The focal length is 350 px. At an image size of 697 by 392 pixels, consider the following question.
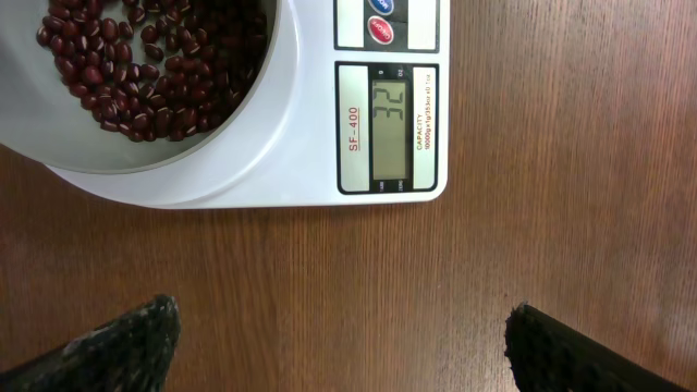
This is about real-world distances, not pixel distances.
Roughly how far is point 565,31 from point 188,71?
0.21 meters

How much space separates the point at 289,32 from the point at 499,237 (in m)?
0.17

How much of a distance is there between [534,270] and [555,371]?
0.16m

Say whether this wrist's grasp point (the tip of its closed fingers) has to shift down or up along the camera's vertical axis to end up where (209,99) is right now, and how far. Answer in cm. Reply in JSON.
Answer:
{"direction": "up", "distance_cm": 7.6}

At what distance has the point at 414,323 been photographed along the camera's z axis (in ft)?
0.74

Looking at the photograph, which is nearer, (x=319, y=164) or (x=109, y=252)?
(x=319, y=164)

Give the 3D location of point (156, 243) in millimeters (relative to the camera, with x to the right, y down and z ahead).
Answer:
(-115, 28, 210)

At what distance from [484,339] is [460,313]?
2.5cm

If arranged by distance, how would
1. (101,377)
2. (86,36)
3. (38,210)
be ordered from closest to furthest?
1. (101,377)
2. (86,36)
3. (38,210)

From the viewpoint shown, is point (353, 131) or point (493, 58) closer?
point (353, 131)

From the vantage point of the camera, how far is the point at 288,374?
0.736 feet

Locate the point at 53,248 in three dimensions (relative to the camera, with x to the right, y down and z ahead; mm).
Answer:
(-176, 31, 208)

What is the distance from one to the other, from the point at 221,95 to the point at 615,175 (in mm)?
235

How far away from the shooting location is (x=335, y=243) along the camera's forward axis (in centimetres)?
21.5

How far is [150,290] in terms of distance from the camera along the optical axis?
0.21m

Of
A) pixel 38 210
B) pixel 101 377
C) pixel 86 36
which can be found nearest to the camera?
pixel 101 377

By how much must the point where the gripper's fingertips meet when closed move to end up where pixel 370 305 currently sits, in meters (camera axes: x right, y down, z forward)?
(0.014, 0.034, 0.126)

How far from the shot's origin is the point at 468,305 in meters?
0.23

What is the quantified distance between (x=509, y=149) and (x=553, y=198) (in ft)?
0.14

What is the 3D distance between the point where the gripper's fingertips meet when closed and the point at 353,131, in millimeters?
114

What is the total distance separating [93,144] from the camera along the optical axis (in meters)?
0.14

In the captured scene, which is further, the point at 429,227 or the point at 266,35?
the point at 429,227

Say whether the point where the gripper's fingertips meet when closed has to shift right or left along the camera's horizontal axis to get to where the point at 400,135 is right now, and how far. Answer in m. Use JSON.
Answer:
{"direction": "right", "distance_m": 0.028}

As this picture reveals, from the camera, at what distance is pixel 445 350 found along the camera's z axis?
22.8 cm

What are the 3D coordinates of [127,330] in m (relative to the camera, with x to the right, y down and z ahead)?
(-0.046, 0.028, 0.073)

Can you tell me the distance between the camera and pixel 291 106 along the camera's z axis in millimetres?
170

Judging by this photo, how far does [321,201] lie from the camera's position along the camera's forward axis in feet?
0.62
